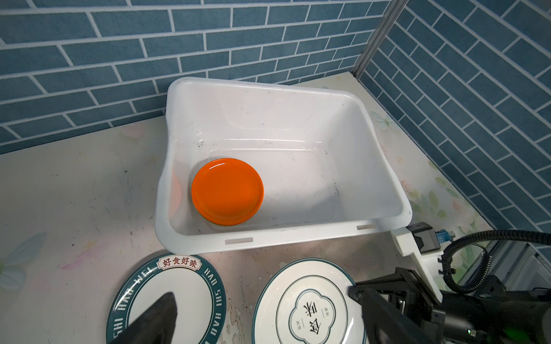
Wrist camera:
(1) what sideways direction should the blue-green patterned plate at (184,275) move in to be centred in the image horizontally?
a) right
b) left
Solution: a) right
(2) Getting the blue-green patterned plate at (184,275) to the white motif plate at (307,311) means moving it which way on screen, right or left?
a) right
b) left
Solution: a) right
(3) On the screen, which way vertically is the white motif plate at (307,311) from the orange plate at (226,185)? Up or down?
a) up
b) down
Solution: b) down
(4) If the orange plate at (226,185) moves right, does it get farther from the gripper?
a) No
b) Yes
Solution: a) No
(5) Toward the orange plate at (226,185), does the blue-green patterned plate at (184,275) need to move up or down in the image?
a) down
b) up
Solution: b) up
